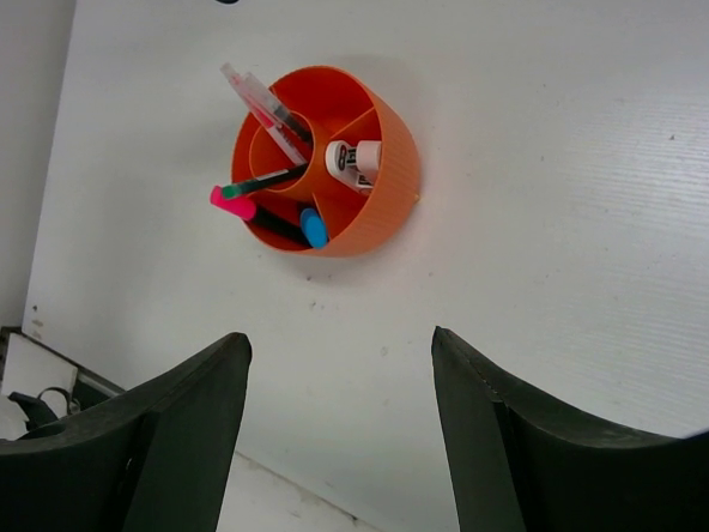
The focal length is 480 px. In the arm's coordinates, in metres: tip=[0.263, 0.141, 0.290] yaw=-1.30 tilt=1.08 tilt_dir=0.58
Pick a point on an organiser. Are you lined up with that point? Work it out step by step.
Organiser: at (337, 107)
Going straight down, the gripper lands at: (516, 336)
Offset right in the image ≈ -0.129 m
Offset up in the image ≈ 0.203 m
Image right, in the arm's axes = (cos(yaw), sin(yaw)) = (cos(-1.30), sin(-1.30)) = (0.267, -0.964)
Image up, in the arm's axes = (-sin(yaw), cos(yaw)) = (0.964, 0.267)
Move = offset right × image right + offset up × image up = -0.129 × (0.267, -0.964) + 0.203 × (0.964, 0.267) = (0.161, 0.179) m
New position = tip + move = (0.263, 0.141) + (0.161, 0.179) = (0.424, 0.320) m
Length of the move = √(0.161² + 0.179²) = 0.241 m
Lined up (within 0.02 m)? 0.241 ≥ 0.02, so no
